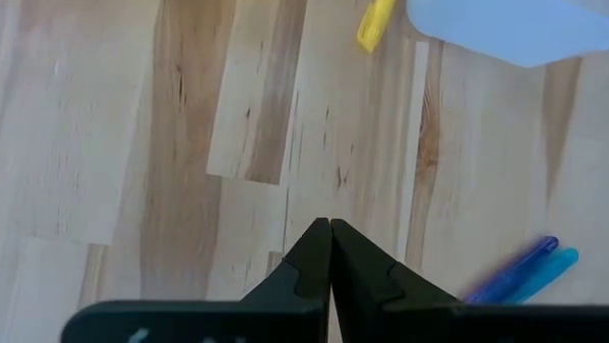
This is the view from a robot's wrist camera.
(1) How much farther than the spot at pixel <376, 304> is the spot at pixel <215, 15> from the camera in centimeters? Tell me briefly.
Solution: 14.2 centimetres more distance.
(2) More than 8 centimetres between the camera and the spot at pixel <225, 258>?
Solution: Yes
(3) If I'm looking through this camera, how far away is the spot at pixel <380, 193> in centimeters? Tell me briefly.
Solution: Estimated at 21.2 centimetres.
(4) When you look at this picture and think about how far things are from the camera, which would you say is nearer, the spot at pixel <540, 15> or the spot at pixel <339, 235>? Tell me briefly.
Solution: The spot at pixel <339, 235> is nearer.
(5) depth from camera for the spot at pixel <185, 49>
I need it in centimeters. Tell me briefly.
Solution: The depth is 19.7 centimetres.
(6) How far apart, point to point, are the spot at pixel <215, 15> and the spot at pixel <380, 193> in centimeters? Tell me briefly.
Solution: I'd say 15.1 centimetres.
